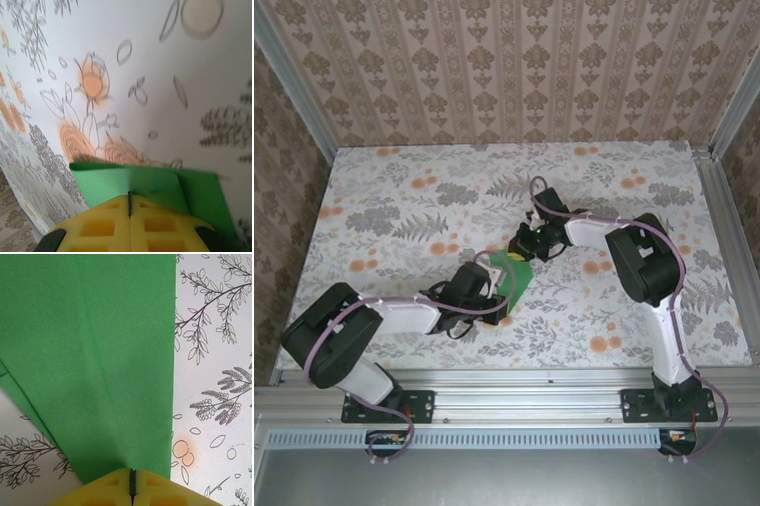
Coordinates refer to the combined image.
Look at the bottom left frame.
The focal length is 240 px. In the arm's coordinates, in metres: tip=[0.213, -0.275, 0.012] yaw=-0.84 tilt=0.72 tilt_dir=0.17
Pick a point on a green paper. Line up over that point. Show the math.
Green paper: at (89, 360)
Going straight down, the gripper lands at: (128, 481)
Error right in the image ≈ -0.018 m
Error up in the image ≈ 0.049 m
Image right, in the arm's axes = (cos(yaw), sin(yaw)) = (cos(-0.84), sin(-0.84)) = (0.667, -0.745)
Image up, in the arm's axes = (-sin(yaw), cos(yaw)) = (0.745, 0.667)
Move = error right × image right + error up × image up = -0.018 × (0.667, -0.745) + 0.049 × (0.745, 0.667) = (0.024, 0.046) m
Target = tip + move = (0.213, -0.275) + (0.024, 0.046) = (0.237, -0.229) m
Length of the move = √(0.024² + 0.046²) = 0.052 m
Lined up before moving (within 0.02 m)? 0.052 ≥ 0.02, so no
